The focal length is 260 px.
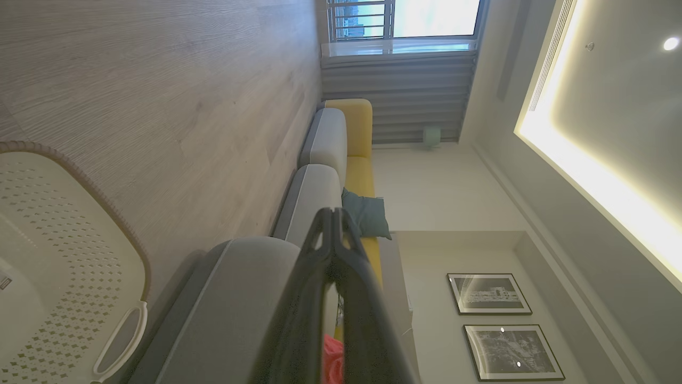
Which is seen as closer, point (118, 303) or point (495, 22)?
point (118, 303)

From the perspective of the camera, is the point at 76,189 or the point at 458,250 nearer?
the point at 76,189

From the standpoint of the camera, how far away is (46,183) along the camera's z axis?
306 millimetres

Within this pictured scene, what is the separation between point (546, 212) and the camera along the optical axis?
2480 mm

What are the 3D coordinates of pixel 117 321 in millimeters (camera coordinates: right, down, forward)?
(-337, 208, 381)

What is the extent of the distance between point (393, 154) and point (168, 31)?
10.626 feet

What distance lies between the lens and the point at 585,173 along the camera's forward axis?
2203 millimetres

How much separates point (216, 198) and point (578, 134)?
3063 mm

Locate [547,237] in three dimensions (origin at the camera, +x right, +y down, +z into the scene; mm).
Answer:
(1929, 490, 2363)

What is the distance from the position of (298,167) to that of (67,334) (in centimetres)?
173.4

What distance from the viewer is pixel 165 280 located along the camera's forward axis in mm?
661

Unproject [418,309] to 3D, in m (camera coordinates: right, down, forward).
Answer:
(0.666, 1.052, 2.183)

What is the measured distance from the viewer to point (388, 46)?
3299 mm

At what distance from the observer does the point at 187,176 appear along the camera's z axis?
75.3cm

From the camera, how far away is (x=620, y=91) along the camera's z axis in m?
1.96

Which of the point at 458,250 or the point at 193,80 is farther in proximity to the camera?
the point at 458,250

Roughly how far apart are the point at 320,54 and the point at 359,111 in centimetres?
104.5

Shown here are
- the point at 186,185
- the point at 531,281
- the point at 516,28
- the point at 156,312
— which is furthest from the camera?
the point at 516,28

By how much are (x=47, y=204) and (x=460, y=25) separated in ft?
12.73

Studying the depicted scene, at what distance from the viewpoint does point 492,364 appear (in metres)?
1.84

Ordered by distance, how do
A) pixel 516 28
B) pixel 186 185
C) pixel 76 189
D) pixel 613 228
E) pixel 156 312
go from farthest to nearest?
pixel 516 28, pixel 613 228, pixel 186 185, pixel 156 312, pixel 76 189

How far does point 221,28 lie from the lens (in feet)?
3.09

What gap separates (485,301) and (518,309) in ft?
0.84
